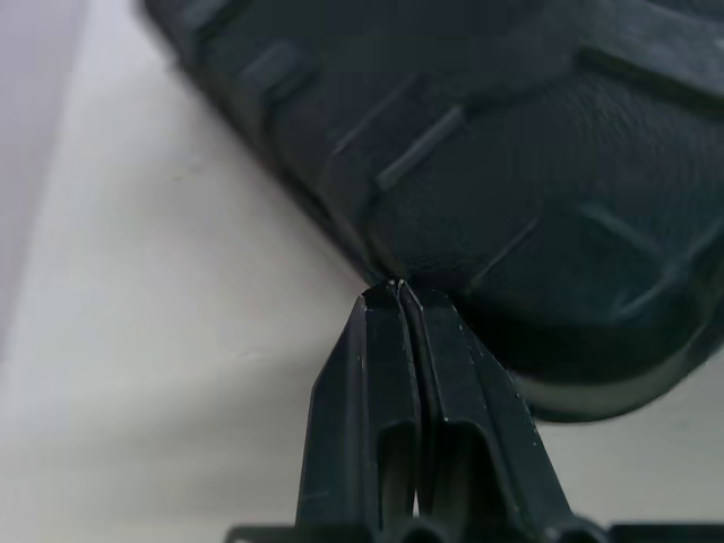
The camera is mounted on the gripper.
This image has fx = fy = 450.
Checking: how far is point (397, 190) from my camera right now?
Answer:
10.0 centimeters
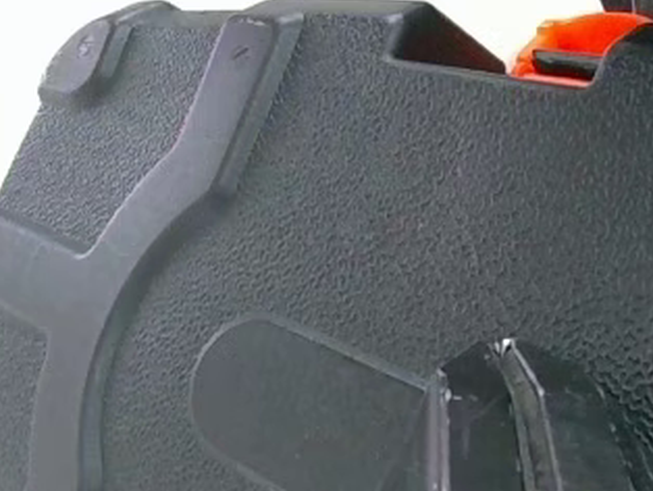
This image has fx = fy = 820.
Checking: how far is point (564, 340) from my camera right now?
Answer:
10.8 centimeters
